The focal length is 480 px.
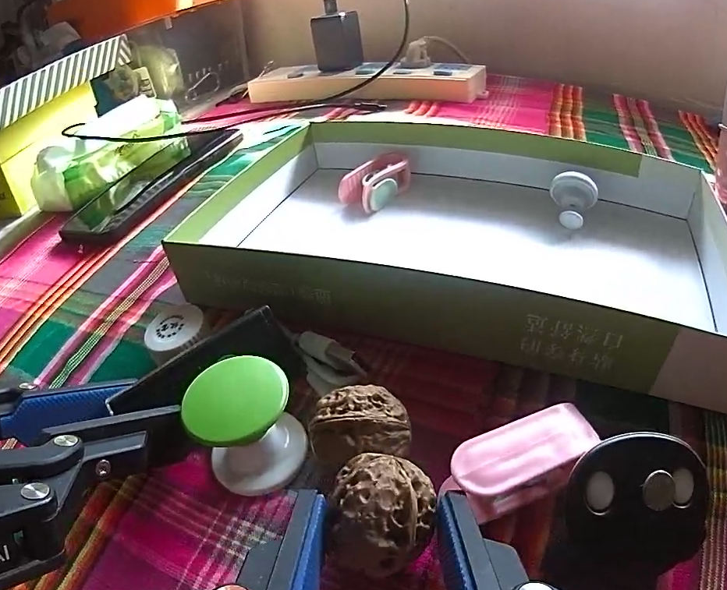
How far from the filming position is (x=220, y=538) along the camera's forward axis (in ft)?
0.421

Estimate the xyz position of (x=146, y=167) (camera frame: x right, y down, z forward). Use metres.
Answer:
(-0.191, -0.121, 0.388)

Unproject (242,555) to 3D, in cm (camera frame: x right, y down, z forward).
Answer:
(-3.7, 7.6, 12.4)

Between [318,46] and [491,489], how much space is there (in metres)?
0.496

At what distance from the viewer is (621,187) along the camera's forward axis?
0.245 m

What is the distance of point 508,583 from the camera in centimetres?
7.4

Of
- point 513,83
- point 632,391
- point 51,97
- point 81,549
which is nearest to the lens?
point 81,549

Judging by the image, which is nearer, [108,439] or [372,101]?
[108,439]

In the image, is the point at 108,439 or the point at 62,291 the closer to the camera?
the point at 108,439

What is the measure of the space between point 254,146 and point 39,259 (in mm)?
196

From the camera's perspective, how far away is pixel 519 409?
154 millimetres

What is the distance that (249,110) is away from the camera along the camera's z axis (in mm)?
497

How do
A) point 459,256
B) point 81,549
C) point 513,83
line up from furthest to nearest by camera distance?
point 513,83 → point 459,256 → point 81,549

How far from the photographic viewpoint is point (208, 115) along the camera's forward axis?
519 mm

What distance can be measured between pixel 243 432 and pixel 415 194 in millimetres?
189

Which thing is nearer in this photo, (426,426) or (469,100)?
(426,426)

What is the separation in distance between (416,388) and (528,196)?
0.500ft

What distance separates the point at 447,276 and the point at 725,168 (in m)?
0.219

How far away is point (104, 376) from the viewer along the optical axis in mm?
193

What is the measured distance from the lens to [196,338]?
0.178 meters

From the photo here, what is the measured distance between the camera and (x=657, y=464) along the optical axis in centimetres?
10.7

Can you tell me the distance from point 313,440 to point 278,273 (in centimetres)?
7.4

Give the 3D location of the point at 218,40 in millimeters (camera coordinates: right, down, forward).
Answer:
(-201, -367, 587)
